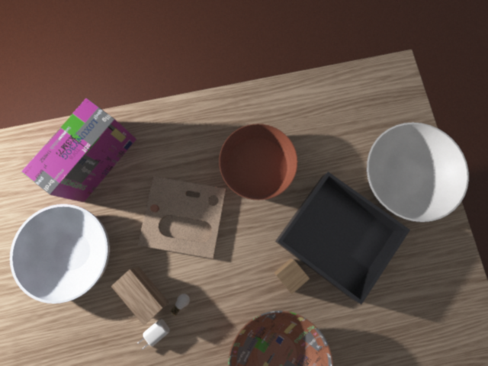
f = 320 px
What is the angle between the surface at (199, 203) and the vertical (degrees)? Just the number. 90
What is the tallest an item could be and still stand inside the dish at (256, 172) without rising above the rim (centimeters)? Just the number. 4.5
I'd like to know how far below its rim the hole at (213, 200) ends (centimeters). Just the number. 0.6
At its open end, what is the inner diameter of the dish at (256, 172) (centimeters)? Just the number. 14.2
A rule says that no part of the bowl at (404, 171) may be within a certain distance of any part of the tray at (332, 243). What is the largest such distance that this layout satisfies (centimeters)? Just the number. 0.6
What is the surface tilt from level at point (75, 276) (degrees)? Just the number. 22
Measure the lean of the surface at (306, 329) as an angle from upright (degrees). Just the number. 41
